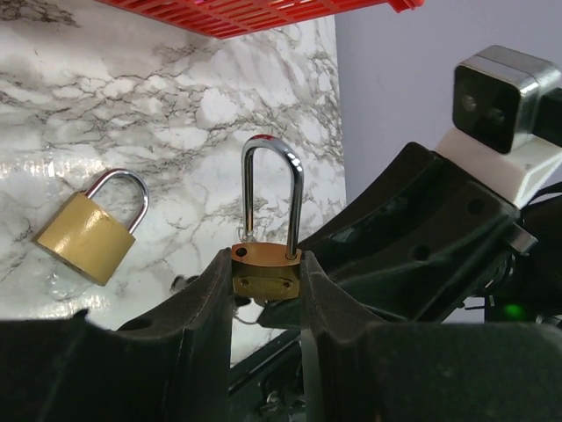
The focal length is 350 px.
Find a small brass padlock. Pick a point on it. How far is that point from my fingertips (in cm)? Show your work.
Where the fingertips would meet: pixel (268, 258), depth: about 14.9 cm
Small brass padlock: pixel (82, 236), depth: about 27.4 cm
Ahead = object depth - fingertip depth = 27.4 - 14.9 = 12.5 cm
Right of the fingertips: about -15.5 cm
Down from the fingertips: about -0.1 cm
Straight-line distance = sqrt(ahead^2 + right^2 + down^2) = sqrt(12.5^2 + (-15.5)^2 + (-0.1)^2) = 19.9 cm
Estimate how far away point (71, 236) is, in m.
0.267
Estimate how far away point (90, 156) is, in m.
0.299
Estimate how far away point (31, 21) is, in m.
0.263
